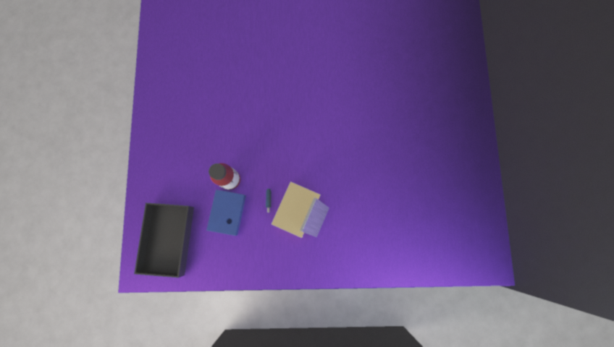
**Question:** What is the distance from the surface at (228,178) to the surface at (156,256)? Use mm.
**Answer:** 240

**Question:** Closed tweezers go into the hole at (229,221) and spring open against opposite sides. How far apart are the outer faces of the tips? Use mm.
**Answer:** 12

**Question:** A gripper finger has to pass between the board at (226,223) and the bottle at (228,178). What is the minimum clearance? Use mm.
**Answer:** 6

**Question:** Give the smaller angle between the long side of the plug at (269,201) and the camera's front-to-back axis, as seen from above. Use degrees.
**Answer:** 1

